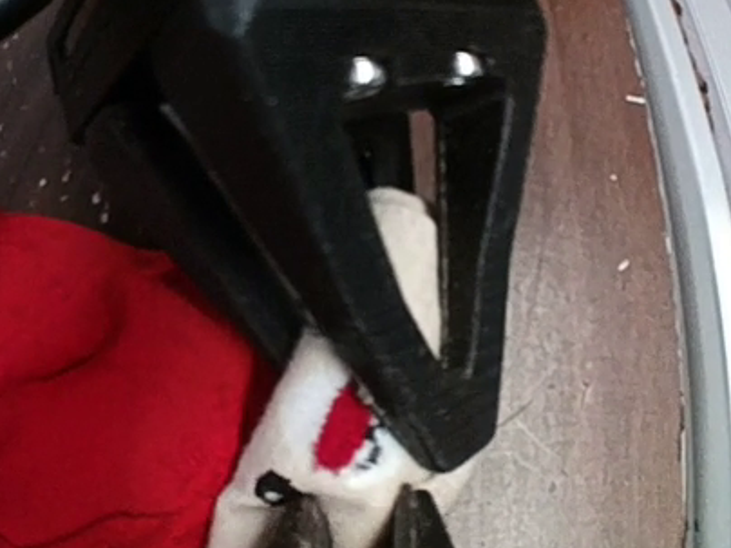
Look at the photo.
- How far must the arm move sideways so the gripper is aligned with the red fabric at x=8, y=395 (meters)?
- 0.068 m to the left
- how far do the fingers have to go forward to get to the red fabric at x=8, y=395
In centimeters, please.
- 1.2 cm
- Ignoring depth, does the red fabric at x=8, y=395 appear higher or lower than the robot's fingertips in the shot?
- higher
